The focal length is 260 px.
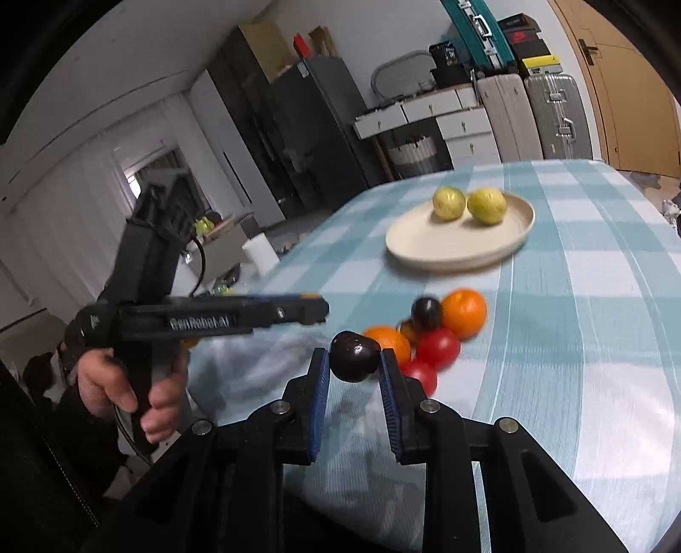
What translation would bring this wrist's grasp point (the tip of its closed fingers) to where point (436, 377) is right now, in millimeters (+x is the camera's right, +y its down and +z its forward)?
(52, 16, 27)

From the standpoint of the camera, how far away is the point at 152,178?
116mm

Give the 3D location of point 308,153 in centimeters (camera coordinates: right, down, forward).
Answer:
(-40.4, -127.5, 209.2)

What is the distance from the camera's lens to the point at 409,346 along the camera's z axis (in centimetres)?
18.3

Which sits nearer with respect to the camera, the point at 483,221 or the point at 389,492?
the point at 389,492

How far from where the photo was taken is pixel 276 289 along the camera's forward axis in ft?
1.39

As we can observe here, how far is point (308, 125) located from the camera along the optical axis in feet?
6.11

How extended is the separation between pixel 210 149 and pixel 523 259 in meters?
3.81

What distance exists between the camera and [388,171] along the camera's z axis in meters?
2.00

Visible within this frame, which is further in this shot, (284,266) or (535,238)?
(284,266)

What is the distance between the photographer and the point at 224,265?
118.9 cm

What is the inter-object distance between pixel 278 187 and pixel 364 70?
161.5 cm

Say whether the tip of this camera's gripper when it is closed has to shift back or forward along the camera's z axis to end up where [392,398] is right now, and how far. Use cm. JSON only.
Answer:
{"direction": "back", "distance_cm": 4.8}

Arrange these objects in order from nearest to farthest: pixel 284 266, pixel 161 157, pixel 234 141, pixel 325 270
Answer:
1. pixel 325 270
2. pixel 284 266
3. pixel 234 141
4. pixel 161 157

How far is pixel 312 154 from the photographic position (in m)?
2.07

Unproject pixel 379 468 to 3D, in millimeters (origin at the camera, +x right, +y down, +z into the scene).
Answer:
(17, 108, 137)

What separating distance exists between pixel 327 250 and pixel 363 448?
1.212 feet

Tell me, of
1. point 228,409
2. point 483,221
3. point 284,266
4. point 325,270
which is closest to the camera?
point 228,409

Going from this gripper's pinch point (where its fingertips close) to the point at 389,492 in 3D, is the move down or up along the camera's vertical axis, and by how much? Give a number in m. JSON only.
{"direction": "down", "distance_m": 0.080}

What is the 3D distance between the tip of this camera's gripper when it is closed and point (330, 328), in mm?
151

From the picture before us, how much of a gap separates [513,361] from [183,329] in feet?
0.70

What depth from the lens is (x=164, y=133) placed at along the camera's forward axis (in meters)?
2.68

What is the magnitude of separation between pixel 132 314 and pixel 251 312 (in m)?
0.08

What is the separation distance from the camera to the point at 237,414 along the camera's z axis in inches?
8.81

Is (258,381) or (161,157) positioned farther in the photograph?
(161,157)

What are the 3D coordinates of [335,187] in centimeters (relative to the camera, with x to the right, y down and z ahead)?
(-16.2, -97.0, 221.6)

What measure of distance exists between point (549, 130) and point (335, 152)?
1636mm
